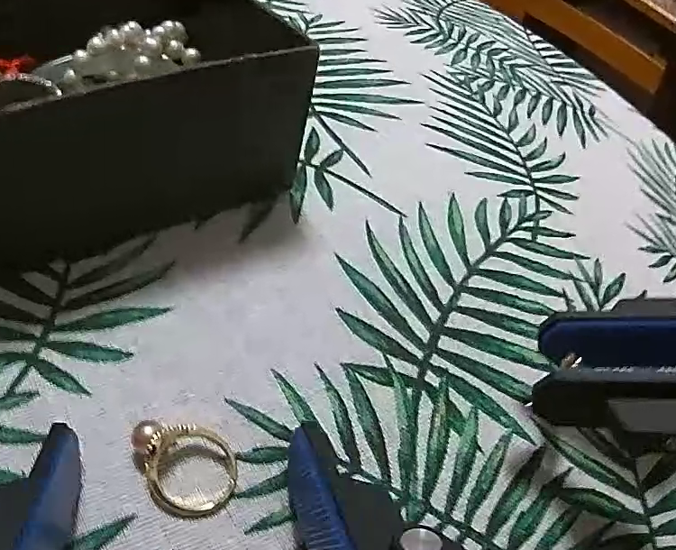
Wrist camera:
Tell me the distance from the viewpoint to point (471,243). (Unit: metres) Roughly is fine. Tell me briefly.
Estimated at 0.20 m.

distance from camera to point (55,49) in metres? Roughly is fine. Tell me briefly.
Maybe 0.21 m.

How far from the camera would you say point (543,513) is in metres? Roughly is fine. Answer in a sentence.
It's roughly 0.14 m from the lens.

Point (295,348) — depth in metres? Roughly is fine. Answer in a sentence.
That's 0.15 m.

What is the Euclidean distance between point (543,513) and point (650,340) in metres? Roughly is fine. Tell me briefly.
About 0.05 m.

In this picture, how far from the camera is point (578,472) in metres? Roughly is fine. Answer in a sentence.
I'd say 0.15 m.

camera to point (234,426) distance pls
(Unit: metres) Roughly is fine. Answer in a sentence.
I'd estimate 0.13 m.

